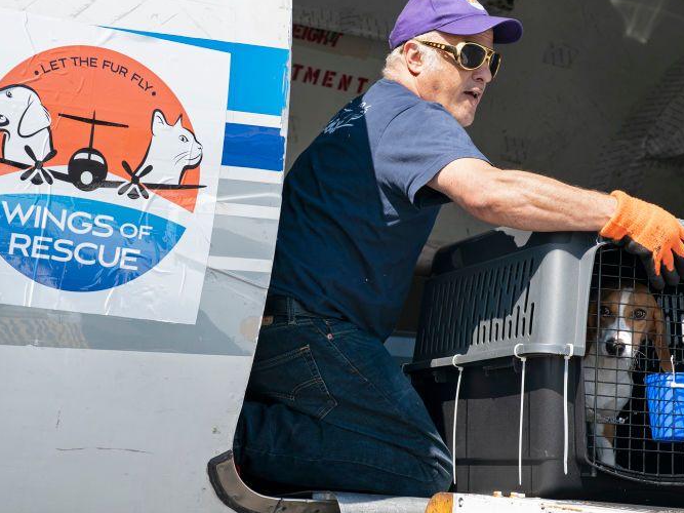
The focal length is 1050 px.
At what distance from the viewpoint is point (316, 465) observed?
243 cm

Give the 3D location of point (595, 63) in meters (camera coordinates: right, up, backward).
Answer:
(1.14, 0.87, -4.68)

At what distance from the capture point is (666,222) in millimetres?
2201

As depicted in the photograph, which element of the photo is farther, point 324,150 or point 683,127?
point 683,127

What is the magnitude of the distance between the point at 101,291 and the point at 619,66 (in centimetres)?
321

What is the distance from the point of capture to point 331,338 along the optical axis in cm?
250

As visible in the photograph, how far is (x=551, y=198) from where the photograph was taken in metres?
2.21

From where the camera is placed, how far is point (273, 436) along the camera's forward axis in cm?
242

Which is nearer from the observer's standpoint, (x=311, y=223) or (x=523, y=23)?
(x=311, y=223)

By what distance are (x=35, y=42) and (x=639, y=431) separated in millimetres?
1569

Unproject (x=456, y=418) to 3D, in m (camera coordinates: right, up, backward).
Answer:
(0.29, -0.41, -2.63)

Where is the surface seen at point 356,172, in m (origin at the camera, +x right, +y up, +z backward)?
(0.04, 0.20, -2.56)

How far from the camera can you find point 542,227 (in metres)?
2.23

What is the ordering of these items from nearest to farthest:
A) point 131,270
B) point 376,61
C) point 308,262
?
point 131,270
point 308,262
point 376,61

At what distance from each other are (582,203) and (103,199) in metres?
0.99

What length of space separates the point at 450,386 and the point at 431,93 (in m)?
0.76

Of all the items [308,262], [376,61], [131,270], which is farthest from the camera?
[376,61]

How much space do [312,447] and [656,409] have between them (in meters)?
0.79

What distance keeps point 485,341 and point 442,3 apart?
2.89 feet

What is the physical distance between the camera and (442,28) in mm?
2668

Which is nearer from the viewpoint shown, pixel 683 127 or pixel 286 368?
pixel 286 368

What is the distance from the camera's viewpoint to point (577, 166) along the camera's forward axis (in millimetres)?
4785

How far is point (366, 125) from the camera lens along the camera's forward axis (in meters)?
2.56
